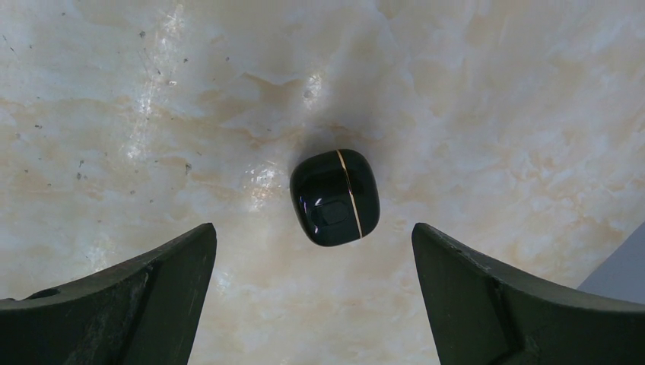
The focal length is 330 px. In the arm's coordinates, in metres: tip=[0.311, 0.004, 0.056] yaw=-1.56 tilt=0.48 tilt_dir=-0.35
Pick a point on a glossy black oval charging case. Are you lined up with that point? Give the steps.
Glossy black oval charging case: at (335, 194)
Going straight down, the gripper lands at: (307, 208)
Offset right in the picture ≈ 0.014 m
Offset up in the picture ≈ 0.008 m
Picture right, in the arm's axes = (cos(yaw), sin(yaw)) = (cos(-1.56), sin(-1.56)) = (0.011, -1.000)
Picture up, in the arm's axes = (-sin(yaw), cos(yaw)) = (1.000, 0.011)
Move = offset right × picture right + offset up × picture up = 0.014 × (0.011, -1.000) + 0.008 × (1.000, 0.011) = (0.008, -0.014) m
Target = tip + move = (0.311, 0.004) + (0.008, -0.014) = (0.319, -0.010) m
Distance to move = √(0.008² + (-0.014)²) = 0.016 m
Lined up (within 0.02 m)? 0.016 < 0.02, so yes
